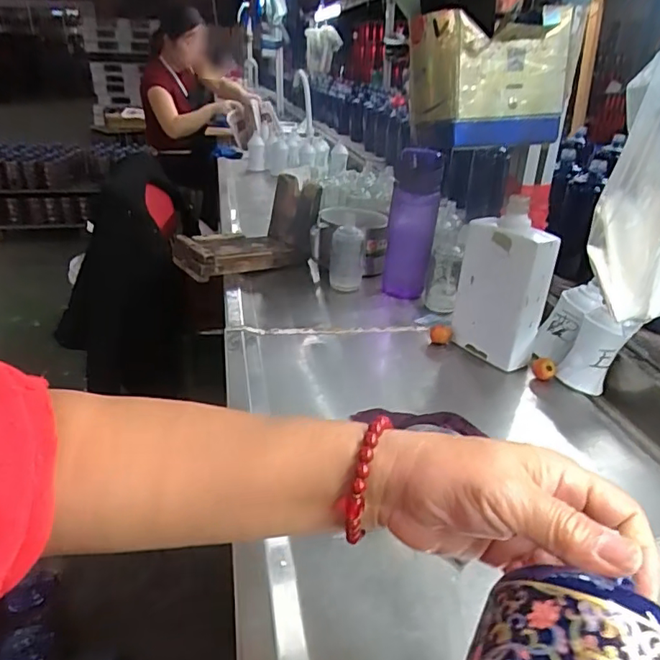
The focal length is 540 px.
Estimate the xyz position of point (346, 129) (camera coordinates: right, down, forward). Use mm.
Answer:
(74, -921, 2492)

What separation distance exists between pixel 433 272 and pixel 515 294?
0.690ft

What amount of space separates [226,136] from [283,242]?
157.6 cm

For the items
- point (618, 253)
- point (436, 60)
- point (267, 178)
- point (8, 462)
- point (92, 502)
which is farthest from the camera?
point (267, 178)

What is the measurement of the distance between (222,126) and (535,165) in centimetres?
198.7

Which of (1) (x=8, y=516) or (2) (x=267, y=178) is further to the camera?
(2) (x=267, y=178)

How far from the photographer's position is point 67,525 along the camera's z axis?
0.287 meters

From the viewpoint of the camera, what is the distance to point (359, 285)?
0.894m

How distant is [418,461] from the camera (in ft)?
0.867

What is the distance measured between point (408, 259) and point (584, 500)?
660mm

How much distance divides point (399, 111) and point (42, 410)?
165.5 centimetres

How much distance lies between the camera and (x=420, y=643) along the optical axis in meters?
0.355

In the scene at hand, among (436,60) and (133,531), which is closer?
(133,531)

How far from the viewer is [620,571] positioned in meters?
0.222

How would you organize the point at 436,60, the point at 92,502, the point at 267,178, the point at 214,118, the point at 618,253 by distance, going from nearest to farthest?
the point at 92,502
the point at 618,253
the point at 436,60
the point at 267,178
the point at 214,118

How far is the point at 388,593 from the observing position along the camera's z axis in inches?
15.50

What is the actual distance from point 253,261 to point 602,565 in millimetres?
785

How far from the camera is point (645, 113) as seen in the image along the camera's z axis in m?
0.461

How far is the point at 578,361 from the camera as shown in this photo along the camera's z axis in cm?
66.3

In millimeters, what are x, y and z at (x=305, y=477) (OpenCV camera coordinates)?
(-12, 75, 276)

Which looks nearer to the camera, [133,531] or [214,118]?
[133,531]

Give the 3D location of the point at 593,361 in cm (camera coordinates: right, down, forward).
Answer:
(31.6, 3.8, 65.2)

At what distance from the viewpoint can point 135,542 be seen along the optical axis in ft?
0.981
